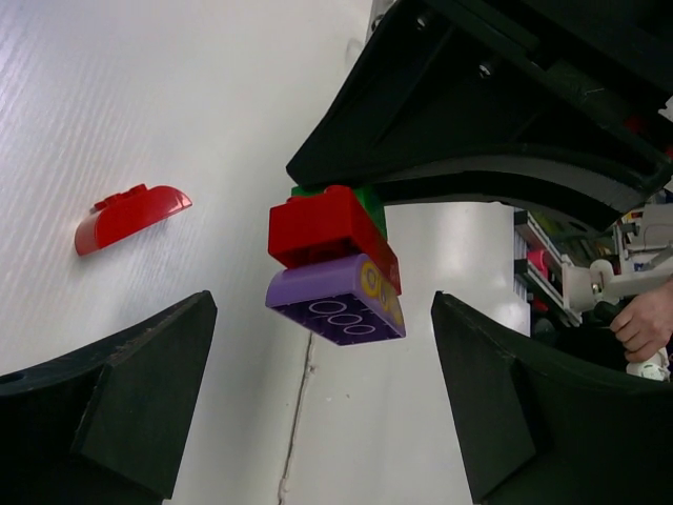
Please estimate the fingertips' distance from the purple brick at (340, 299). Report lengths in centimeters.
1.9 centimeters in a straight line.
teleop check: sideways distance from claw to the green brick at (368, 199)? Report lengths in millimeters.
It comes to 18 millimeters to the right.
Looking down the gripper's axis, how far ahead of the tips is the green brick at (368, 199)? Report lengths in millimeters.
The green brick at (368, 199): 42 millimeters.
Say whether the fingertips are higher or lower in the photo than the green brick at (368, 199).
In the photo, the fingertips appear lower than the green brick at (368, 199).
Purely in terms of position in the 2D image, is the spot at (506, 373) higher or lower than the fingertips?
The spot at (506, 373) is lower in the 2D image.
